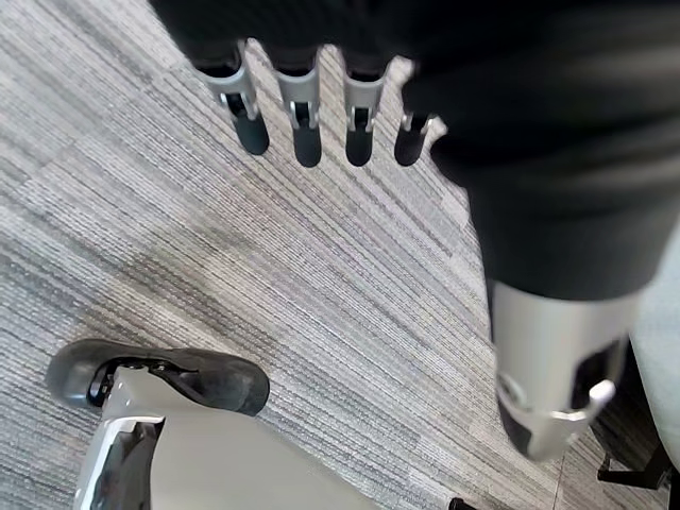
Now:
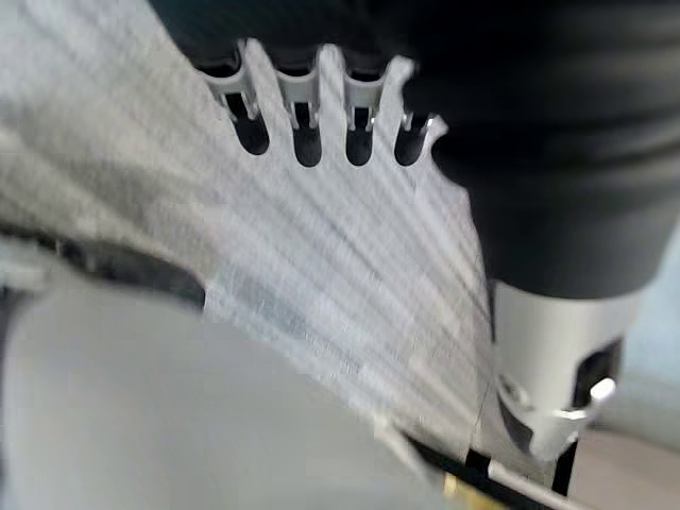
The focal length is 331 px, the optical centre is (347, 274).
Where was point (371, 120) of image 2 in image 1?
on the gripper
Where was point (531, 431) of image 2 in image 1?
on the gripper
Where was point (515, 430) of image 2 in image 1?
on the gripper
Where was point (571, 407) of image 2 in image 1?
on the gripper
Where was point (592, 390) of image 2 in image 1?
on the gripper
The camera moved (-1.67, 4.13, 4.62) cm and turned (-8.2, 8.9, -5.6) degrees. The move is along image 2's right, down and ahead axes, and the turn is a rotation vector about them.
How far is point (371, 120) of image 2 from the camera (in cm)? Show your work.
Match in image 1: it moves with the camera, so can't triangulate
Depth by eye ≈ 14.8 cm
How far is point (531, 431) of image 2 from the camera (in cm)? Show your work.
Match in image 1: it moves with the camera, so can't triangulate
Depth by eye ≈ 9.1 cm
